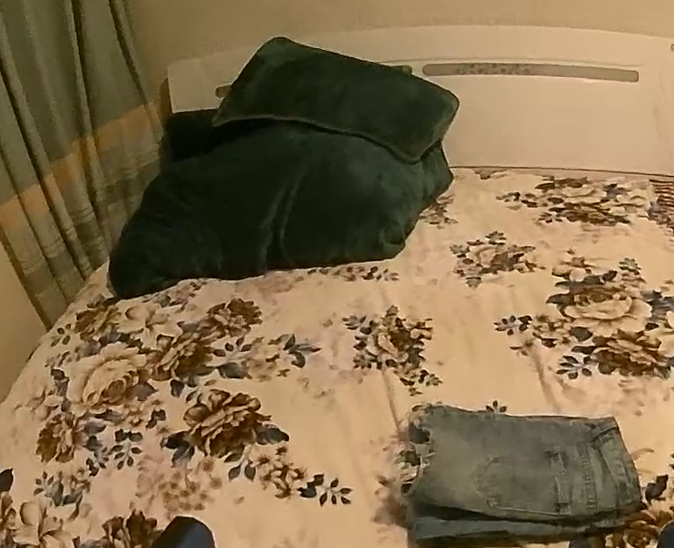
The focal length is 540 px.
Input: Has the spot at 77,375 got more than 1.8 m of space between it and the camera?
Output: No.
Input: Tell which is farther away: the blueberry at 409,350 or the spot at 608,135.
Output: Not visible.
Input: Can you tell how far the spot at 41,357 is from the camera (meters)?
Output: 1.21
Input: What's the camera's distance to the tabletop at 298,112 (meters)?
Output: Not in this picture.
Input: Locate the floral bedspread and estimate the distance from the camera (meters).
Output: 271,381, 1.02 m
